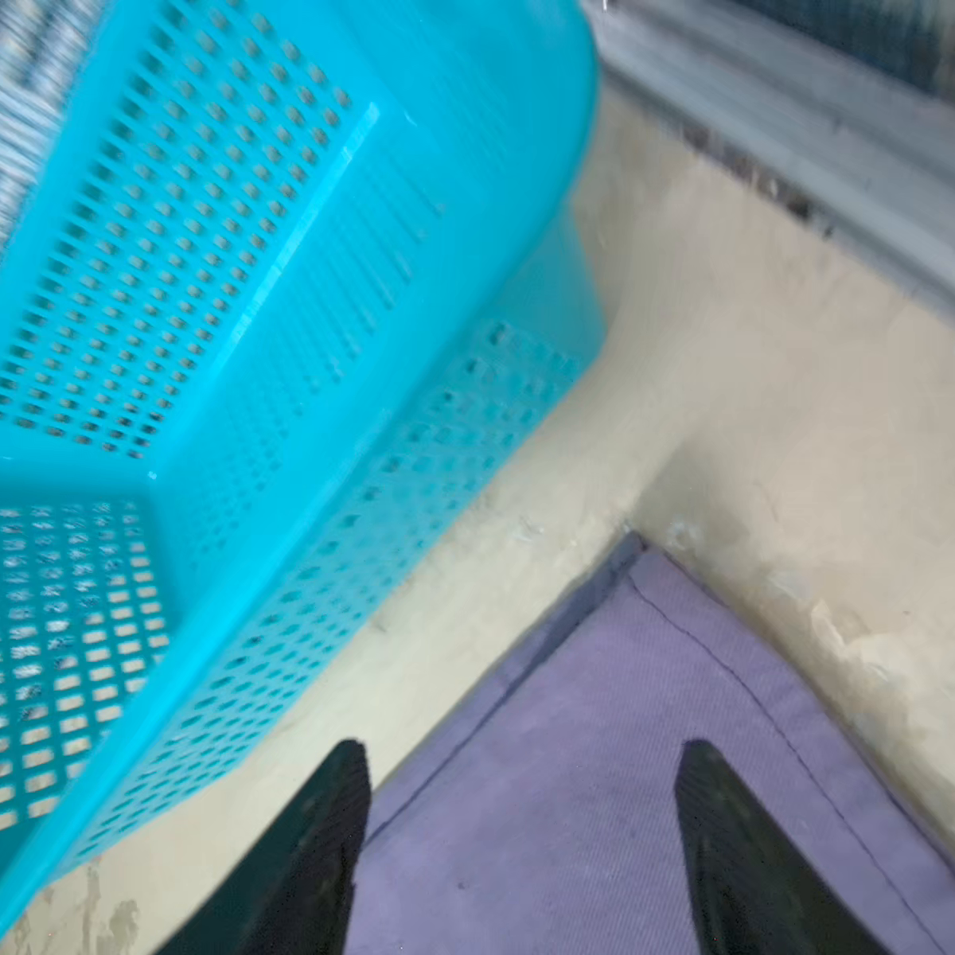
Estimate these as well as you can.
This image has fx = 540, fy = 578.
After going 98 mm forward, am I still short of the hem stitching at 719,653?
no

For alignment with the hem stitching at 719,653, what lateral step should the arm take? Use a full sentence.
The TCP must translate sideways to align with the hem stitching at 719,653, by 62 mm to the right.

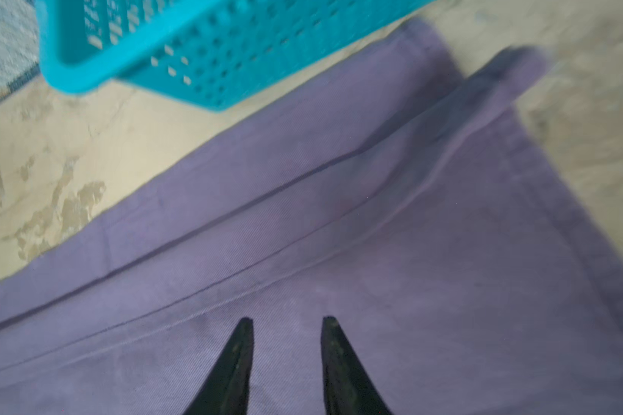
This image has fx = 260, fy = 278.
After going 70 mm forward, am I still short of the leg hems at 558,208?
no

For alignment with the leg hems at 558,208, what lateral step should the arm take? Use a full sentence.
The TCP must translate sideways to align with the leg hems at 558,208, by 147 mm to the right.

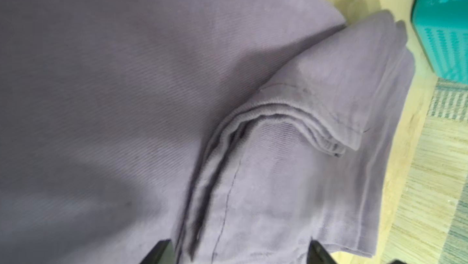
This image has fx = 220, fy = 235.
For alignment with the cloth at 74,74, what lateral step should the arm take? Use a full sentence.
The TCP must translate sideways to align with the cloth at 74,74, by 60 mm to the left.

